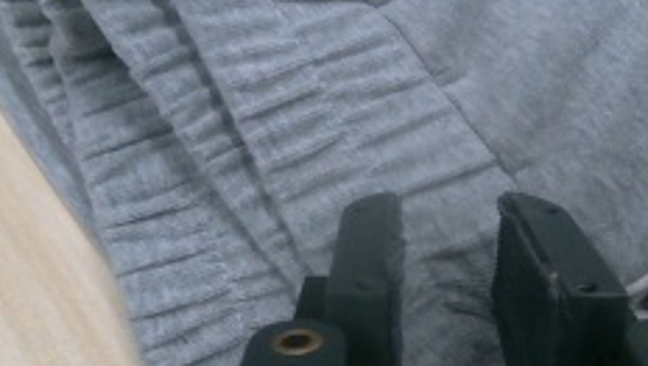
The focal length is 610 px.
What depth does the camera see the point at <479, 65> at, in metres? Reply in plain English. From the viewpoint of this photo, the point at <479, 65> is 0.158 metres away.
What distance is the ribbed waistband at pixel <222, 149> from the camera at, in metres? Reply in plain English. The ribbed waistband at pixel <222, 149> has a depth from the camera of 0.131 metres.
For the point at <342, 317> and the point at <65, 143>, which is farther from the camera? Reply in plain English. In terms of distance to the camera, between the point at <342, 317> and the point at <65, 143> the larger belongs to the point at <65, 143>.
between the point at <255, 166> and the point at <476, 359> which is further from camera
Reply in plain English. Of the point at <255, 166> and the point at <476, 359>, the more remote from the camera is the point at <255, 166>.
